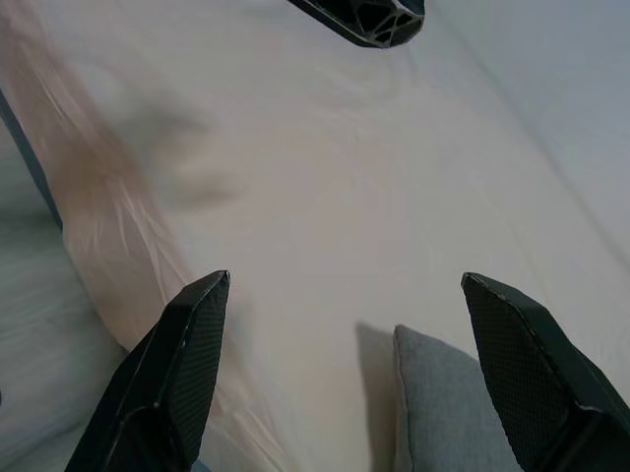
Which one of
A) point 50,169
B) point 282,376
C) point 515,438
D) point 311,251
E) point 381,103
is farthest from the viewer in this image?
point 381,103

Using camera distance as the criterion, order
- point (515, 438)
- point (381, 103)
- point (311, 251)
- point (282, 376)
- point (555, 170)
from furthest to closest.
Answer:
1. point (555, 170)
2. point (381, 103)
3. point (311, 251)
4. point (282, 376)
5. point (515, 438)

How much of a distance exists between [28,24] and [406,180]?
1.420ft

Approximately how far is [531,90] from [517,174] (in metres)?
0.246

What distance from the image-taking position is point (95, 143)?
366mm

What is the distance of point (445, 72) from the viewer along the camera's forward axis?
29.03 inches

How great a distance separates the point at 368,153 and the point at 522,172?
39.3 cm

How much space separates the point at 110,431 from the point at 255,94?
435 mm

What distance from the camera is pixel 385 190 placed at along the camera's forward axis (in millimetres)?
458

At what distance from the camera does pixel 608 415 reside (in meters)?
0.063

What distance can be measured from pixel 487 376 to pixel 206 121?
0.370m

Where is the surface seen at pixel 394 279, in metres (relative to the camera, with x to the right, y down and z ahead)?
(0.080, 0.050, 0.396)

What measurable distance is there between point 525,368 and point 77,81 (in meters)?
0.442

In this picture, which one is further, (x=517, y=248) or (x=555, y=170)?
(x=555, y=170)

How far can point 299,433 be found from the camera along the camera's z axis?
0.297 m

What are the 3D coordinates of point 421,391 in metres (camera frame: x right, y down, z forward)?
(0.078, 0.118, 0.286)

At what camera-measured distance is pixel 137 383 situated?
69 mm

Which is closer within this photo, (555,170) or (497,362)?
(497,362)

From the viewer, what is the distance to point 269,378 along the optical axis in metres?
0.305

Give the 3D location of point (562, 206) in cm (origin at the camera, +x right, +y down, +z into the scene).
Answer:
(46.1, -4.1, 73.3)

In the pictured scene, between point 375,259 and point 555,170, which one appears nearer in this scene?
point 375,259

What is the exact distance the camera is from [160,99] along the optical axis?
39.6 centimetres

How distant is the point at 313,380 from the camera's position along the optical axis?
1.037 ft
